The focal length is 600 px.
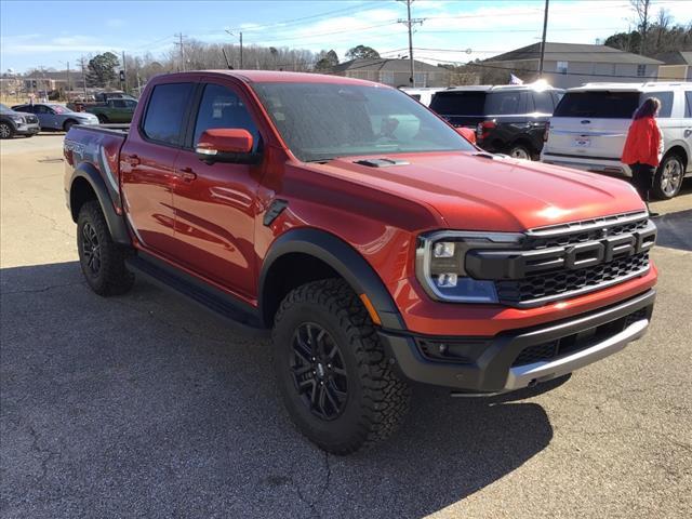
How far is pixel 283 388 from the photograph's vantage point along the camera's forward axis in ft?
10.7

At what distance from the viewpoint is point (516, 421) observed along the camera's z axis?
11.0 ft

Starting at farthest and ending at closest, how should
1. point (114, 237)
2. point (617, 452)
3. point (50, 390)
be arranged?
1. point (114, 237)
2. point (50, 390)
3. point (617, 452)

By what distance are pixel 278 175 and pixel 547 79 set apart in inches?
2651

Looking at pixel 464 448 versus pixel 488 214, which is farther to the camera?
pixel 464 448

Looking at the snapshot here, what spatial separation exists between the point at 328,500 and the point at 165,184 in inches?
98.2

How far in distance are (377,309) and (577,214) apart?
3.29 feet

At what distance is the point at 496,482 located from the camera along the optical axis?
111 inches

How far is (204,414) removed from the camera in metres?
3.43

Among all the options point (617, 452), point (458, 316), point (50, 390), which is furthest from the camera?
point (50, 390)

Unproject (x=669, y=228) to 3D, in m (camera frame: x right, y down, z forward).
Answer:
(4.40, -0.42, 8.12)

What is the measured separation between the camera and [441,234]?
2469mm

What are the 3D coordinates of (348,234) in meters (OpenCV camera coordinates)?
(0.01, -0.12, 2.75)

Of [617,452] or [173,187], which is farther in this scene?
[173,187]

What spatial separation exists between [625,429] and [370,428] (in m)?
1.48

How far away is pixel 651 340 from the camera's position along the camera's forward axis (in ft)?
14.5

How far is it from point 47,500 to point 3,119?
28.2 metres

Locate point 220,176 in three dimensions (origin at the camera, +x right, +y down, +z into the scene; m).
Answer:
(-0.76, -0.50, 3.59)

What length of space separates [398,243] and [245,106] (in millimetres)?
1588

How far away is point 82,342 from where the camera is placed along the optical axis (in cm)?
450

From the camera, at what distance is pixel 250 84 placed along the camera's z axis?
3.68 metres

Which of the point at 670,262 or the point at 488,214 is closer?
the point at 488,214

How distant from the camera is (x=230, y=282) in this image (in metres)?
3.74
